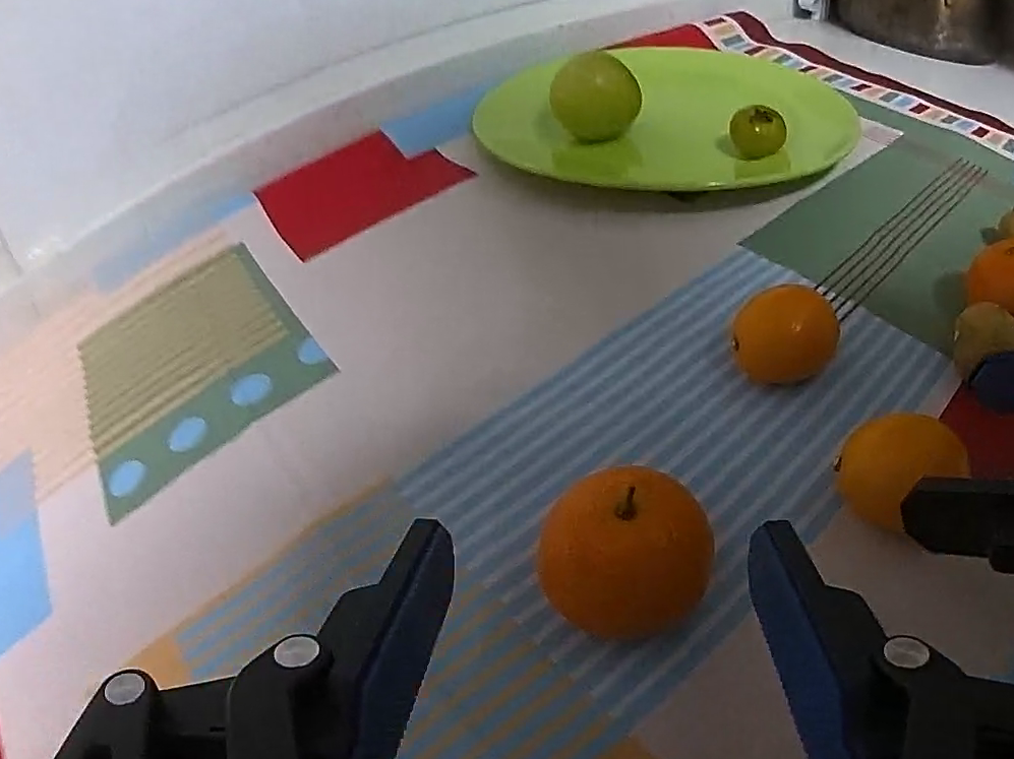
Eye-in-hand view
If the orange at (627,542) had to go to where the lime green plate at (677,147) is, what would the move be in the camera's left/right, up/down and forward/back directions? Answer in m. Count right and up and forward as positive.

+0.036, +0.156, +0.194

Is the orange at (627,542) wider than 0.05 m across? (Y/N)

N.

